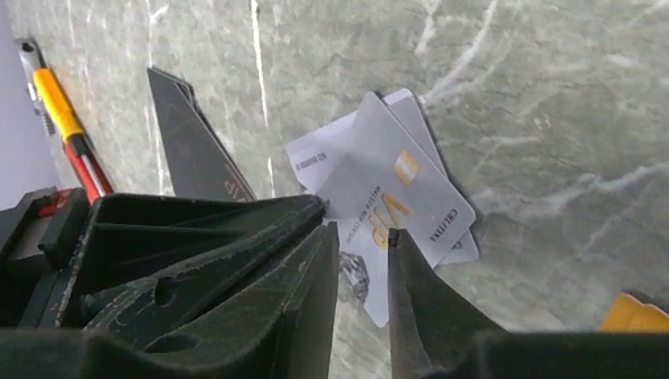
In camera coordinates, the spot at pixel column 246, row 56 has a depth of 24.2 centimetres.
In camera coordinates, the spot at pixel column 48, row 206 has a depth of 19.7 centimetres.
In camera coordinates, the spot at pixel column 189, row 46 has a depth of 28.3 centimetres.
